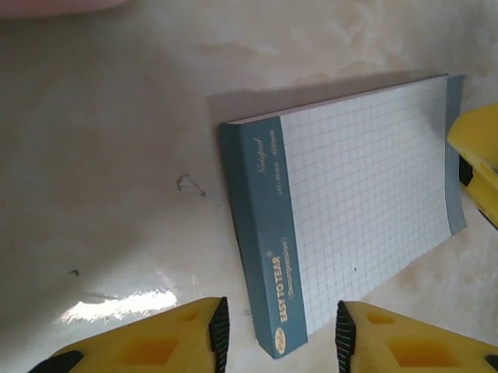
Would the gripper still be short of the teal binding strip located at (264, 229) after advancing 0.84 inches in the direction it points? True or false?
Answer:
true
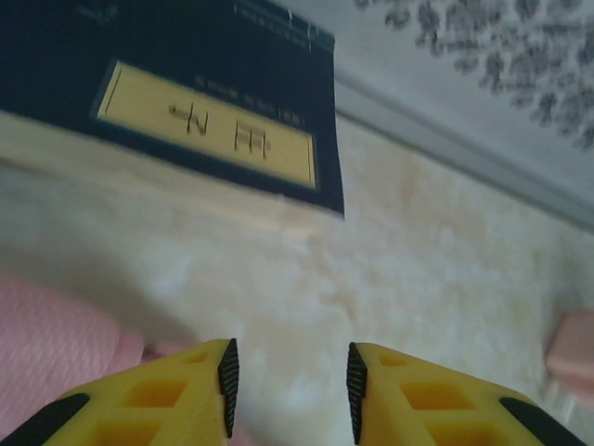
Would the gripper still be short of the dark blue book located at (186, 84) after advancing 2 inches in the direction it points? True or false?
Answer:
true
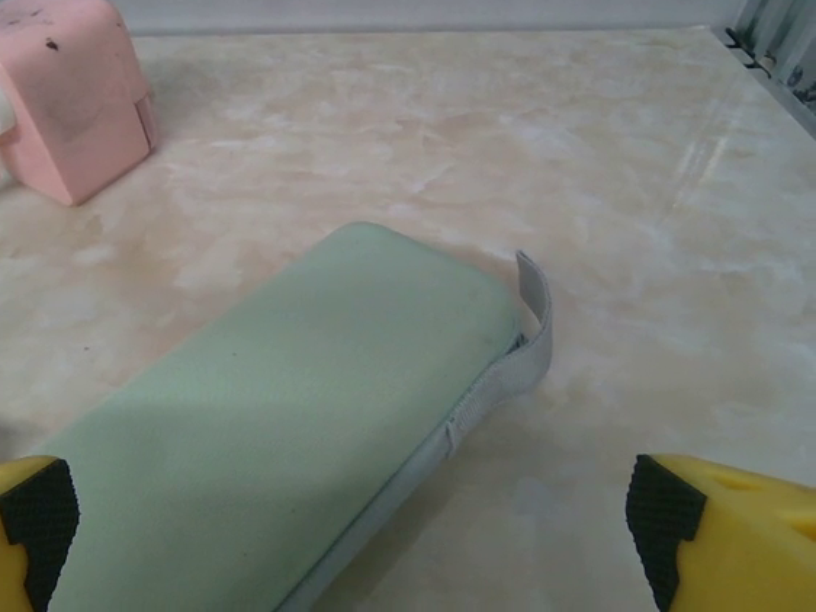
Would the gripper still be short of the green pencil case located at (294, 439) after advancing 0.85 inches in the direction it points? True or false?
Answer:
true
